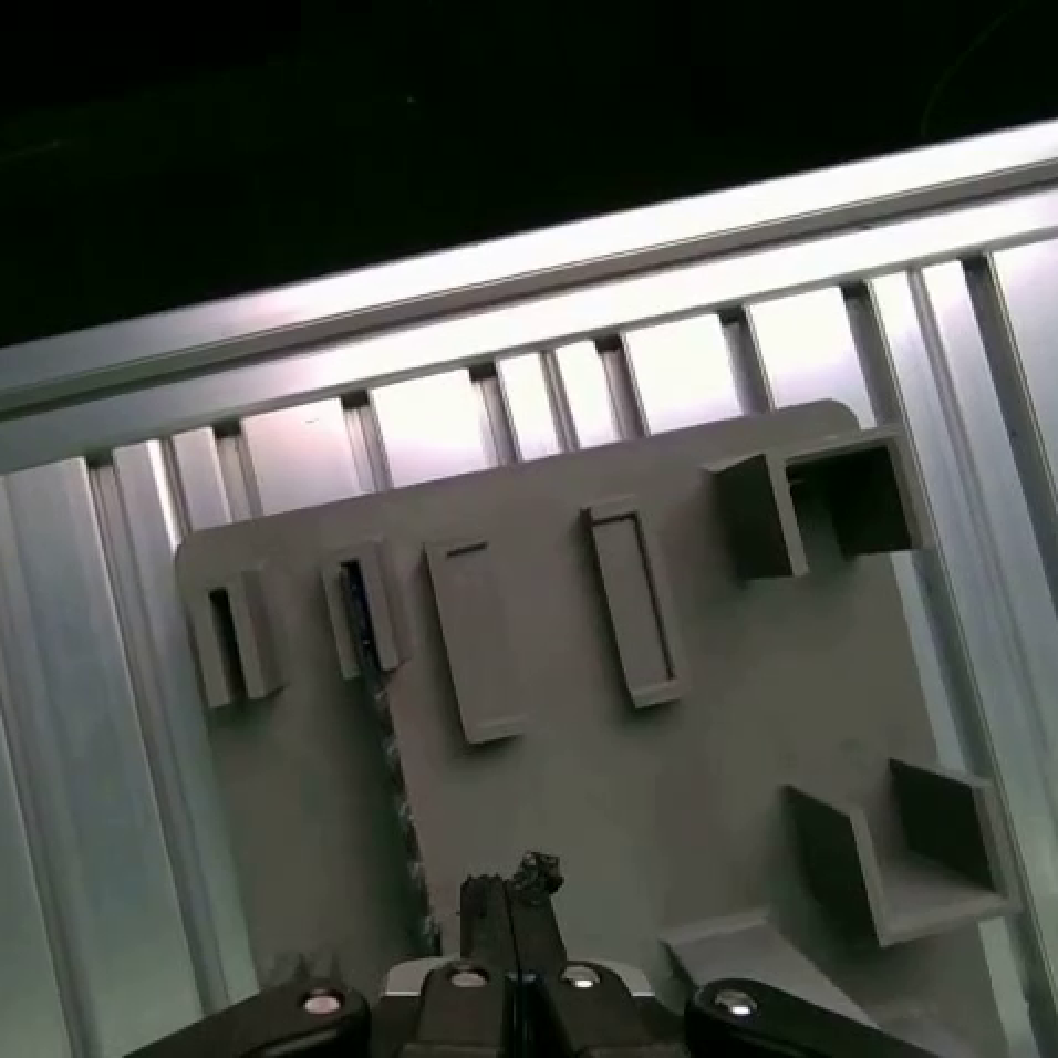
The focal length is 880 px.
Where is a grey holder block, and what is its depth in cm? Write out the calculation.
Pixel: (937, 875)
Edge pixels: (807, 874), (998, 825)
Apparent size = √((998 − 807)² + (874 − 825)²) = 197 px
True size ≈ 5.1 cm
Distance from the camera = focal length × true size ÷ apparent size = 880 × 5.1 ÷ 197 = 22.8 cm
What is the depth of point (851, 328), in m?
0.272
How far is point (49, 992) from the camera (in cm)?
25.2
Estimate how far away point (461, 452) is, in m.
0.264
